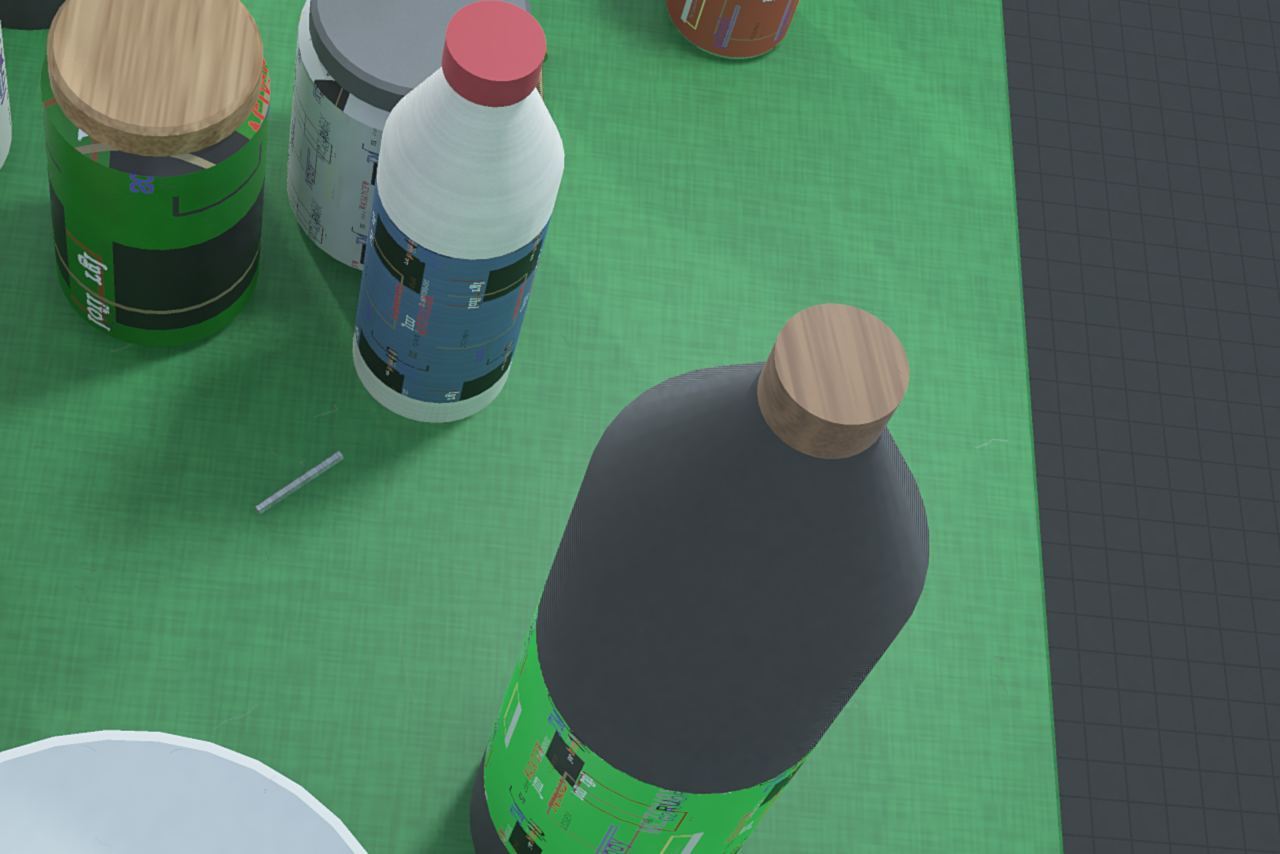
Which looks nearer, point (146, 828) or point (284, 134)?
point (146, 828)

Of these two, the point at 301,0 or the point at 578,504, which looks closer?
the point at 578,504

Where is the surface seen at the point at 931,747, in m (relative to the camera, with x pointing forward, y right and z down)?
(0.774, 0.103, 0.113)

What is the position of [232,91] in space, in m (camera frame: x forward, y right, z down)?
(0.689, -0.128, -0.106)

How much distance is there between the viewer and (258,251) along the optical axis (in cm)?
78.6

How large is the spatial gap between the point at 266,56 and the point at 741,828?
391 mm

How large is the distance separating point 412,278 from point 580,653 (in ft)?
0.673

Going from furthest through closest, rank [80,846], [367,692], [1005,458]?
[1005,458]
[367,692]
[80,846]

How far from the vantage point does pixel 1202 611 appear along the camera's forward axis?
1.888 meters

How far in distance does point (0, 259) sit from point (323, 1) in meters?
0.163

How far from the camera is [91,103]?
26.64 inches

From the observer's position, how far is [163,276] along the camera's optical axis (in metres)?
0.744

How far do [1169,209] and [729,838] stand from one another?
156.9cm

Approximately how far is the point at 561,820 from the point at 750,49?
381 millimetres

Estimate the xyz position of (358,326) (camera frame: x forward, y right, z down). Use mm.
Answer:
(782, -101, -36)

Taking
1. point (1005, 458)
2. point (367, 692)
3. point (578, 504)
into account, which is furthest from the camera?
point (1005, 458)

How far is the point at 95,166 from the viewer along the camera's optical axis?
693 mm

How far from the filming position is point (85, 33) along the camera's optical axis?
689 millimetres

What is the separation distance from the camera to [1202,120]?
7.063ft

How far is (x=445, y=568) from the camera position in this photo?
771mm

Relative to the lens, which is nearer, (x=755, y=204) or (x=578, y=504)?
(x=578, y=504)

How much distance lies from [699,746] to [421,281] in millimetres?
226

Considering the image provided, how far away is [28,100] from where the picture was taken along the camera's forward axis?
831 mm
